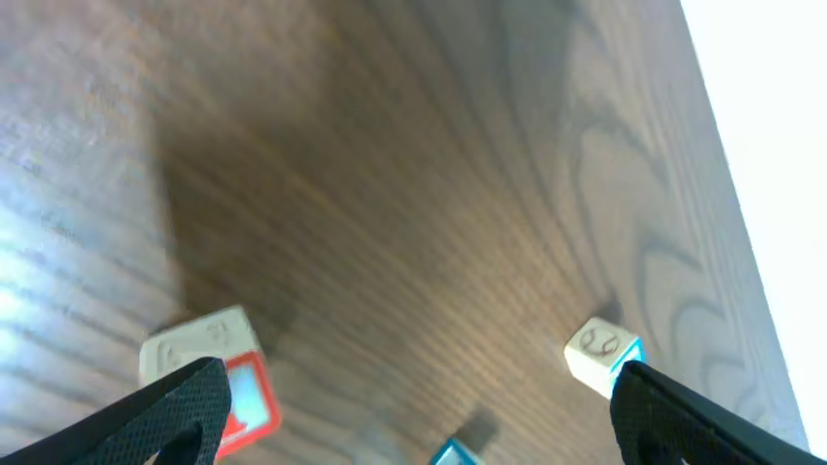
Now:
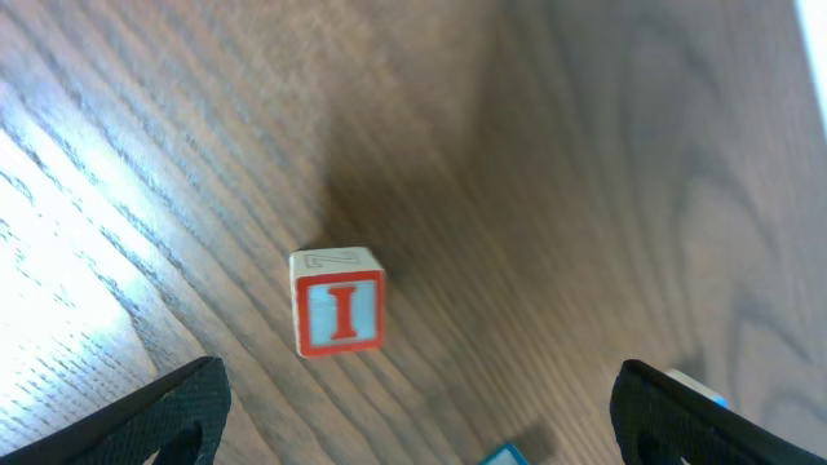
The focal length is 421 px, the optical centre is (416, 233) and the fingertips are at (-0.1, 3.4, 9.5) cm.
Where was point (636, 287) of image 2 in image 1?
[547, 253]
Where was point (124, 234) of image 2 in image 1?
out of view
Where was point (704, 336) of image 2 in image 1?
[615, 279]
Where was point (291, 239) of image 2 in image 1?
[137, 325]
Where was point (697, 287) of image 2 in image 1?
[602, 236]
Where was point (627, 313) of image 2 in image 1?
[542, 280]
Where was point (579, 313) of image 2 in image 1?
[496, 296]
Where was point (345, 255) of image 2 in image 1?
[211, 332]
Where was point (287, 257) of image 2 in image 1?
[138, 353]
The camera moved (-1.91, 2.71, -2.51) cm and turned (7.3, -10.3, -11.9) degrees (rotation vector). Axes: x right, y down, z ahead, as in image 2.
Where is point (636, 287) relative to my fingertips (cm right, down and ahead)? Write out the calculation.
In image 1: (547, 253)
Lens distortion: small
With the camera's turn undone = (547, 253) rotated by (-7.3, 10.3, 11.9) degrees = (625, 349)
Disparity in y = 349 − 287 = 62 px
Pixels from centre = 349 − 233 = 116 px
Depth = (focal length × move down − pixels from centre × move ahead) / disparity = (421 × 2.71 − 116 × (-2.51)) / 62 = (1140.91 − (-291.16)) / 62 = 1432.07 / 62 = 23.1 cm
Right of the camera = (x − centre x) × depth / focal length = (636 − 416) × 23.1 / 421 = 12.1 cm
Down from the camera = (y − centre y) × depth / focal length = (287 − 233) × 23.1 / 421 = 3.0 cm
From the fingertips = (right, down, depth) − fingertips = (12.1, 3.0, 23.1) − (-0.1, 3.4, 9.5) = (12.2, -0.4, 13.6) cm
Between the fingers? no
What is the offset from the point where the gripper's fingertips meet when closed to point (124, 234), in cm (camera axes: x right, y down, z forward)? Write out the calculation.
In image 1: out of view, so can't triangulate
Depth ≈ 14.4 cm
Right of the camera = (x − centre x) × depth / focal length = (124 − 416) × 14.4 / 421 = -10.0 cm
Down from the camera = (y − centre y) × depth / focal length = (234 − 233) × 14.4 / 421 = 0.0 cm
From the fingertips = (right, down, depth) − fingertips = (-10.0, 0.0, 14.4) − (-0.1, 3.4, 9.5) = (-9.9, -3.4, 4.9) cm
Between the fingers? no
